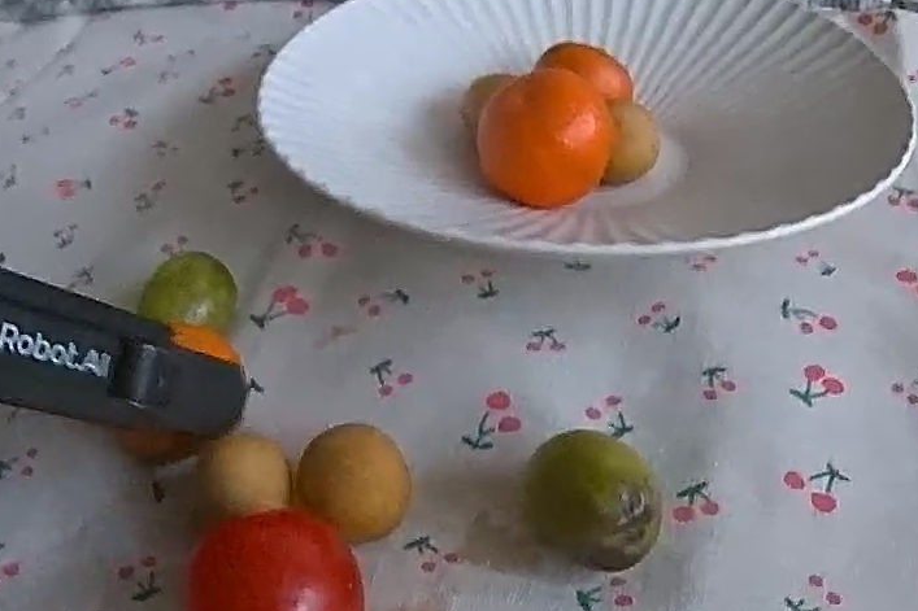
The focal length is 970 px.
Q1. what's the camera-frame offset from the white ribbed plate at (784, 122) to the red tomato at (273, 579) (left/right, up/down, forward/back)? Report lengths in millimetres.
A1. Left by 153 millimetres, down by 128 millimetres, back by 120 millimetres

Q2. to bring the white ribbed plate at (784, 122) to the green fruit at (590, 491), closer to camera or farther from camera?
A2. Closer

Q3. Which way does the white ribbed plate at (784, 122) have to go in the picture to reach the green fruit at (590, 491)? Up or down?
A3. Down

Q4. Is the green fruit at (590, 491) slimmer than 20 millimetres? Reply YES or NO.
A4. NO

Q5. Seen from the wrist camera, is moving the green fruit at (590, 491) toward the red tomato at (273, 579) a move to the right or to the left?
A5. Left

